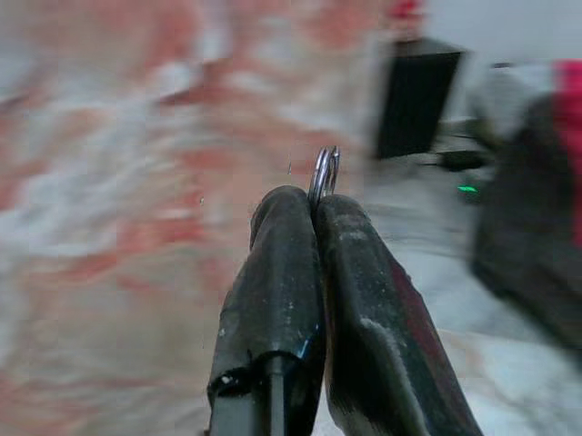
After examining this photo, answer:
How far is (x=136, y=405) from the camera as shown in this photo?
0.451m

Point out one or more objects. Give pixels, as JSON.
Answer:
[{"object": "metal key ring", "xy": [325, 170]}]

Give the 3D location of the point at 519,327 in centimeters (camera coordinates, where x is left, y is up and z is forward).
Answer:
(-62.5, -31.6, 97.7)

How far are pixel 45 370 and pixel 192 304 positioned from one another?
0.155 m

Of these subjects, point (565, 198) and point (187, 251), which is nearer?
point (187, 251)

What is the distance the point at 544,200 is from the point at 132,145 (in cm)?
92.7

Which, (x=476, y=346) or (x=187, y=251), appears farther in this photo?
(x=476, y=346)

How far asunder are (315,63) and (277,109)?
4.7 cm

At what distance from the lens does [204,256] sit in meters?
0.354

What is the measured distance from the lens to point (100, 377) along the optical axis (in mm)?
399

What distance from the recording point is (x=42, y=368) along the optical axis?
0.361 meters

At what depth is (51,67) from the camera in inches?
8.94

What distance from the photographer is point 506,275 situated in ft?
3.213

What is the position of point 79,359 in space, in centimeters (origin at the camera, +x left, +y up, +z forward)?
(21.3, -15.2, 37.2)

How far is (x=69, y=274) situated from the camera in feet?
1.021

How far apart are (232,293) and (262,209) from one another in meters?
0.028

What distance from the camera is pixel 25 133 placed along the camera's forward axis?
24.1 cm

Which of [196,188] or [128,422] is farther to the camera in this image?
[128,422]
